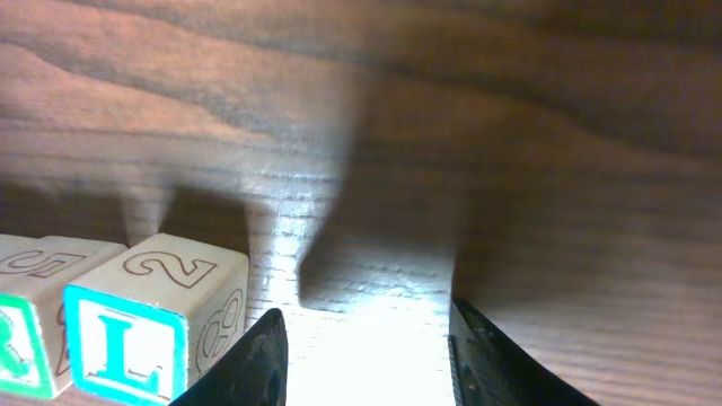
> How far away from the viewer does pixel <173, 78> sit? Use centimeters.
Looks like 9.3 cm.
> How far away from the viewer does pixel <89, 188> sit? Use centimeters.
Looks like 10.7 cm.
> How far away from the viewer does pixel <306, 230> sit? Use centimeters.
Looks like 9.9 cm.
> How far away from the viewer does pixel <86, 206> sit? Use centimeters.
Looks like 10.9 cm.
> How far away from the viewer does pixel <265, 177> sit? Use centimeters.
Looks like 9.6 cm.
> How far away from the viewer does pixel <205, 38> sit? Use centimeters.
Looks like 8.9 cm.
